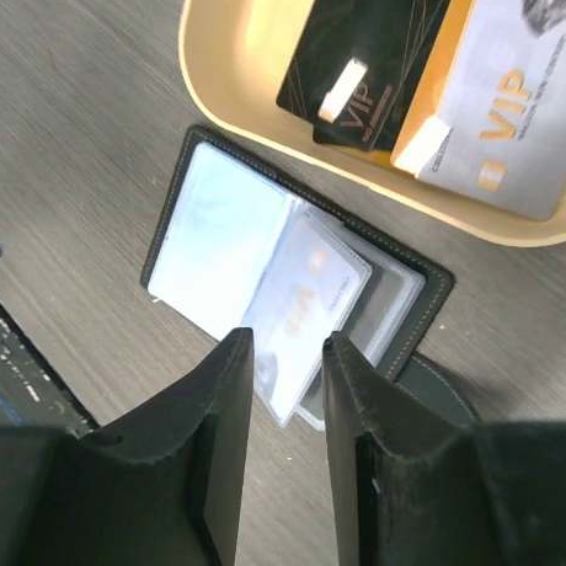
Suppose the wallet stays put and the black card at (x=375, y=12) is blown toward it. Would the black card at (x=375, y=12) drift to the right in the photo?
no

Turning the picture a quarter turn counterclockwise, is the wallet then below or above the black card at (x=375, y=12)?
below

